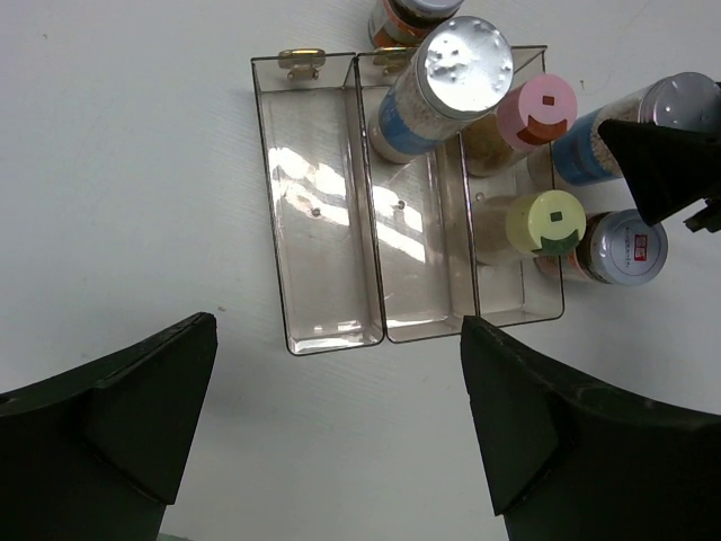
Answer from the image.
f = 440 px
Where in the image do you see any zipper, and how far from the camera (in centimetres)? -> I can't find the zipper in this picture.
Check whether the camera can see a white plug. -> No.
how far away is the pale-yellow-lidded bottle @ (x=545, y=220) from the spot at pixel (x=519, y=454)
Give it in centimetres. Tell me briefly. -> Approximately 25.5 centimetres.
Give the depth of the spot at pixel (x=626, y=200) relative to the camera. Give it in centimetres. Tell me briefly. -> Its depth is about 44.8 centimetres.
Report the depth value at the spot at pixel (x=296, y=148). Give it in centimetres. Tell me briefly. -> The depth is 39.4 centimetres.
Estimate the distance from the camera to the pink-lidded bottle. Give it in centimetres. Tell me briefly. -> 31.1 centimetres.
